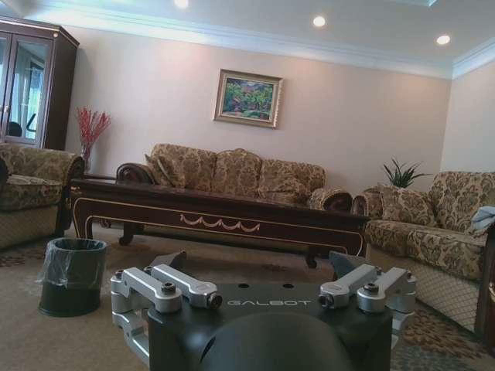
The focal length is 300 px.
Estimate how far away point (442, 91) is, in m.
3.876
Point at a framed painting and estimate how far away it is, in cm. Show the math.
Pixel: (248, 98)
Edge pixels: (218, 94), (279, 103)
Size in pixels = sqrt((279 - 218)**2 + (103 - 94)**2) = 62 px
Actual size ~ 77.2 cm
Depth = focal length * actual size / size in pixels = 300 * 77.2 / 62 = 373.5 cm
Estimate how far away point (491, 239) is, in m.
1.325
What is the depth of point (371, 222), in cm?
240.1
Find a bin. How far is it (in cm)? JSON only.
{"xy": [71, 274], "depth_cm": 114.3}
